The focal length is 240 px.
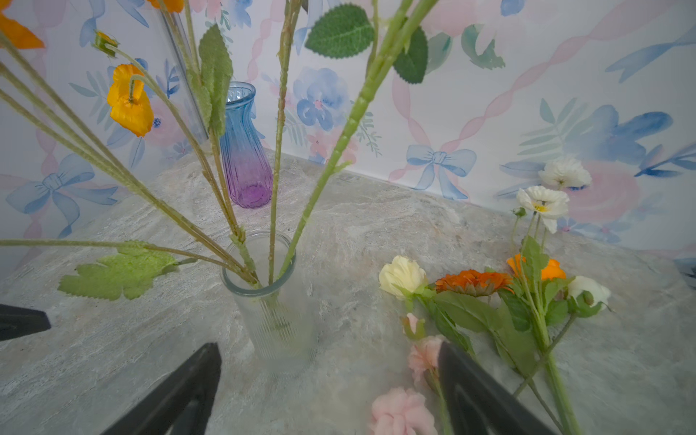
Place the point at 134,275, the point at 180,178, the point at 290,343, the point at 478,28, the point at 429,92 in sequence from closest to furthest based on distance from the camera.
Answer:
1. the point at 134,275
2. the point at 290,343
3. the point at 478,28
4. the point at 429,92
5. the point at 180,178

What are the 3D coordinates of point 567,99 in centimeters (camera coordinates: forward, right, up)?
(40.3, 39.4, 18.3)

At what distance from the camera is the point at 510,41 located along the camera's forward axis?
39.1cm

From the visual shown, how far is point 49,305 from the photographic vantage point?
0.40 meters

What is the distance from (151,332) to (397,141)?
0.57 metres

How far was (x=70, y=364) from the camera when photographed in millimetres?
342

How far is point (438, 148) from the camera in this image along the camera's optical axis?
53.8cm

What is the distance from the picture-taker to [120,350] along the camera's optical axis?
35.4 cm

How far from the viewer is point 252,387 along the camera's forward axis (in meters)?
0.32

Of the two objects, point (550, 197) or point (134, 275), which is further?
point (550, 197)

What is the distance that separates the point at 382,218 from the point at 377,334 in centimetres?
23.1

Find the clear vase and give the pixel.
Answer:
(274, 324)

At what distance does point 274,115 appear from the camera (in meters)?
0.67

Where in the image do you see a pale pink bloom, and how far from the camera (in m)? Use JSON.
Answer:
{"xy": [424, 356], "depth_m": 0.299}

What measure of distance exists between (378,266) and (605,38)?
0.46 m

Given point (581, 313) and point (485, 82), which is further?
point (485, 82)

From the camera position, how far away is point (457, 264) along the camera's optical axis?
44.8 cm

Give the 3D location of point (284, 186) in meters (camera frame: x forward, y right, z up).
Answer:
(0.605, -0.111, 0.072)

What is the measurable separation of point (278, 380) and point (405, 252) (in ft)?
0.95
